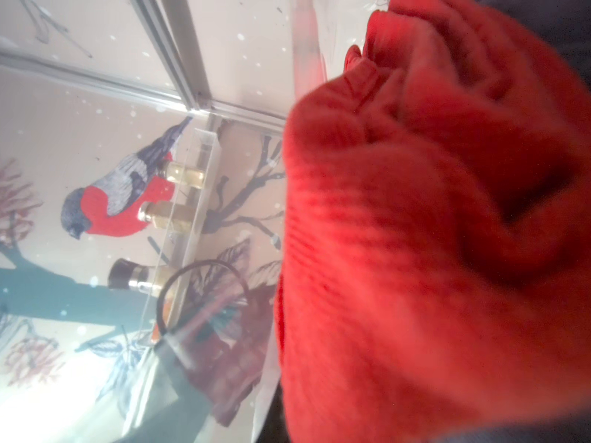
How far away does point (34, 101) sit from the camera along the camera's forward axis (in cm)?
67.1

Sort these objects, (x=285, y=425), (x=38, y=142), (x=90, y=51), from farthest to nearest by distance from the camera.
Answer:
(x=38, y=142) → (x=90, y=51) → (x=285, y=425)

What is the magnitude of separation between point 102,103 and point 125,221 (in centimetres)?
30.4

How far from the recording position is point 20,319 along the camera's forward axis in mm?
610

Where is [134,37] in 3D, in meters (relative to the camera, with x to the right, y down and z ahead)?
(-0.336, -0.360, 0.540)

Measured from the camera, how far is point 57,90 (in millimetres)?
679

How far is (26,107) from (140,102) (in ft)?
0.863

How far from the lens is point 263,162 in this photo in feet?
2.324

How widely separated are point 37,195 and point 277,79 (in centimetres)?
64.2

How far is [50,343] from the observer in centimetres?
60.9

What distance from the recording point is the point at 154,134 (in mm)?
691

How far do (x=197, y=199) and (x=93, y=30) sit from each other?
386 mm

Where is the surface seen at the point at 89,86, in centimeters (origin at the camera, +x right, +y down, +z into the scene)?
(-53.3, -32.7, 67.7)

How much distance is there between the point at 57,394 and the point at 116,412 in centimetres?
13.3

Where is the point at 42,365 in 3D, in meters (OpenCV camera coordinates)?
(-0.570, 0.304, 0.602)

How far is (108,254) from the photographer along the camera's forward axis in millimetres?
645

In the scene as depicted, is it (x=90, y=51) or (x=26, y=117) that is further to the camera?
(x=26, y=117)

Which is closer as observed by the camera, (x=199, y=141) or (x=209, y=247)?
(x=199, y=141)

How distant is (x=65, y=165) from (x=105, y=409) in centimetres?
55.5

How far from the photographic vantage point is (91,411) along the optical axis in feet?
1.962

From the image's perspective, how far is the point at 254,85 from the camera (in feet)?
1.995

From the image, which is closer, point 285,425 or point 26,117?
point 285,425

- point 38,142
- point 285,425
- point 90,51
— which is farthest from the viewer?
point 38,142
